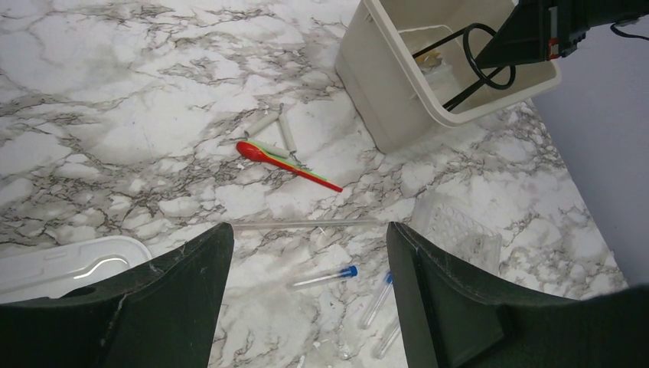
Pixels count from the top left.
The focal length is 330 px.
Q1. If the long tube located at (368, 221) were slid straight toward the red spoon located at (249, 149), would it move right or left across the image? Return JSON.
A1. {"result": "left"}

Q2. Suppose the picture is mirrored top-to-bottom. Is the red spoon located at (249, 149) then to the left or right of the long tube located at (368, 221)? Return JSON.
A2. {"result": "left"}

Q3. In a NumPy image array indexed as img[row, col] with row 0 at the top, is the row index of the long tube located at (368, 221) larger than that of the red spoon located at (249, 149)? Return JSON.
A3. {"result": "yes"}

